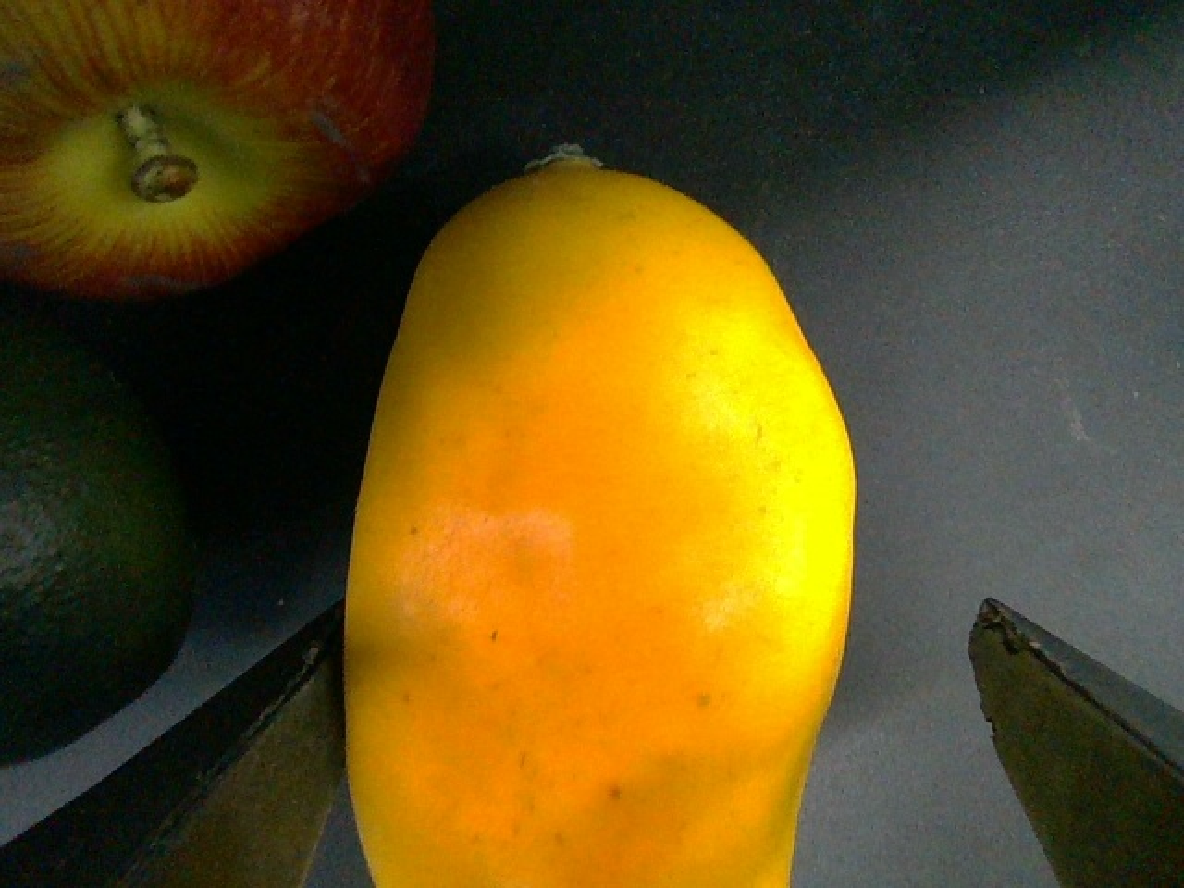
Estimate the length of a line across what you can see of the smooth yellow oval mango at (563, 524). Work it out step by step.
Real size ≈ 5.7 cm
Opposite edges: (356, 519), (853, 532)
Apparent size = sqrt((853 - 356)^2 + (532 - 519)^2) = 497 px
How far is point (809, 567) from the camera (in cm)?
7.7
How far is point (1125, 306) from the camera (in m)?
0.14
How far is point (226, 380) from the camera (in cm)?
12.0
